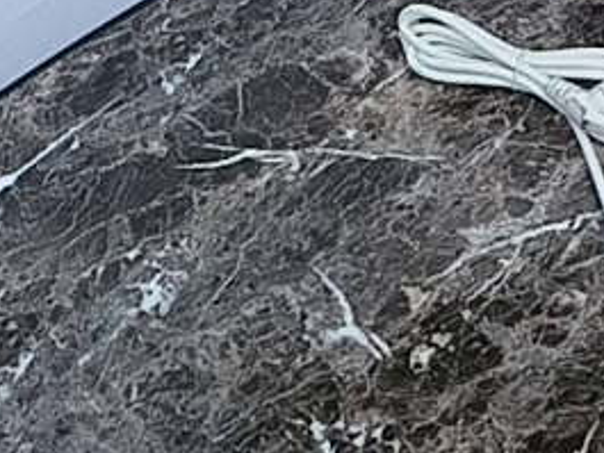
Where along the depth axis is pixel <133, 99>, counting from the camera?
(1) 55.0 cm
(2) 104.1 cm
1
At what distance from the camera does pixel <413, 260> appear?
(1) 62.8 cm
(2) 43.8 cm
2
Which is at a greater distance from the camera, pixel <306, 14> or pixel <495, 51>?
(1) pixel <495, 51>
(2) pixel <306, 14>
2
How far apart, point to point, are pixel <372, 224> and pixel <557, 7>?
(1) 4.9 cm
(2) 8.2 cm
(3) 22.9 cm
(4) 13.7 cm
3
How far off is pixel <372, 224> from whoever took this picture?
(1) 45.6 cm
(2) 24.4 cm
1
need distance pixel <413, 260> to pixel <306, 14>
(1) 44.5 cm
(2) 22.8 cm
2
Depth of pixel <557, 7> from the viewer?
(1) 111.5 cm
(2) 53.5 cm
2
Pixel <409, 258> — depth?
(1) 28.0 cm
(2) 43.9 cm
2
